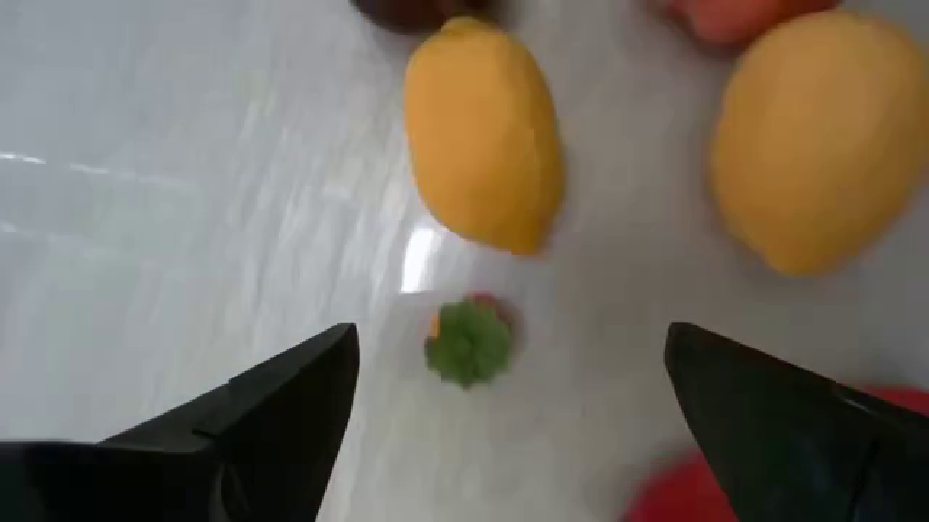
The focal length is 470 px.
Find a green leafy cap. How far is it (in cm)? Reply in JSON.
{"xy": [468, 341], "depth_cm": 17.6}
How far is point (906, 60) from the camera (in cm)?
12.7
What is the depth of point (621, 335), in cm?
18.2
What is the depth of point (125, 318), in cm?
19.8
